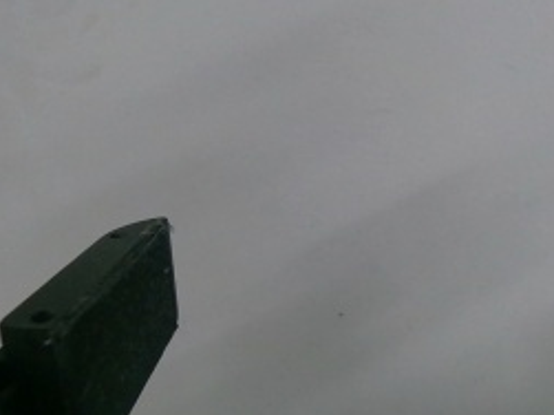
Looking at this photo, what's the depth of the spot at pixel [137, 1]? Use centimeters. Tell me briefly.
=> 20.9 centimetres.
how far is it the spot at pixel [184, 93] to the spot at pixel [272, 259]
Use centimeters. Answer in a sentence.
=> They're about 7.5 centimetres apart.
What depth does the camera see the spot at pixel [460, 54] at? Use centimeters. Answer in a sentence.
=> I'd say 17.4 centimetres.
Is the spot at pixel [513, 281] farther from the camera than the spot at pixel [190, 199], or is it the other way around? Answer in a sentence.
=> The spot at pixel [190, 199] is further.
